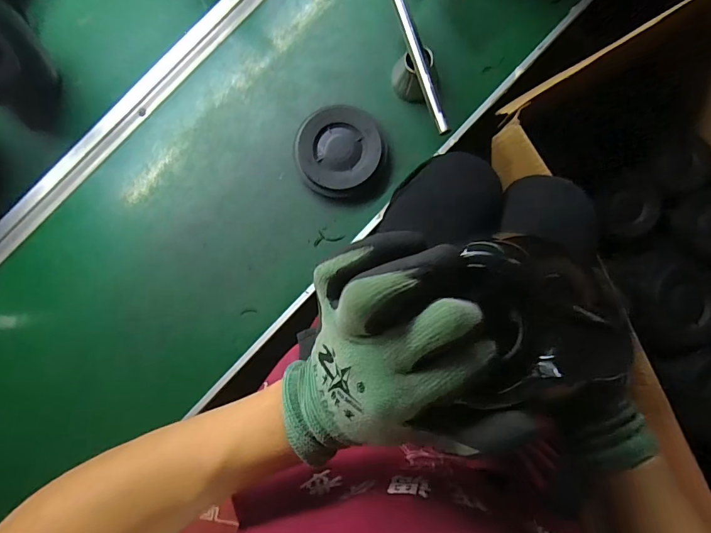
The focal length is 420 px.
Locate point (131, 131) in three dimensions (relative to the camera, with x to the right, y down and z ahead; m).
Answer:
(-0.313, -0.188, 0.590)

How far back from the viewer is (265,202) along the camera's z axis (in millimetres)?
577

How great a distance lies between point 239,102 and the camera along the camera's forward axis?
0.58 meters

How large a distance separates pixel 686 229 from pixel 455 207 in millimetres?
516

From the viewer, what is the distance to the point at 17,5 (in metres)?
0.58

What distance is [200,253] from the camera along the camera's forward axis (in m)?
0.58

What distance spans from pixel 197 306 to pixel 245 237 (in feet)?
0.37

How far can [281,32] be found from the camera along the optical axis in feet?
1.95

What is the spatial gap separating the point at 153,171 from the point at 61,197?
13.2cm

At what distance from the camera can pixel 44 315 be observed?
1.887 feet

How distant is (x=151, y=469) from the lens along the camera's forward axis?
0.26 meters

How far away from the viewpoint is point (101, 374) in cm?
56.4

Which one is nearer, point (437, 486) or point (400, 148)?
point (437, 486)

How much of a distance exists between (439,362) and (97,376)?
53.8 centimetres

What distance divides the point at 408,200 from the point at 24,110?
1.774ft

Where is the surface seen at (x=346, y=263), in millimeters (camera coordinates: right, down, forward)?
(-5, -1, 210)

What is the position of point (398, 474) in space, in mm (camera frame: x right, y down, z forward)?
(29, 141, 287)

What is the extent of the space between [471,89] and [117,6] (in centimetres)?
52.1

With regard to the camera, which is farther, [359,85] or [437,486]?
[359,85]

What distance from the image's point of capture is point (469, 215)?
50.2 centimetres
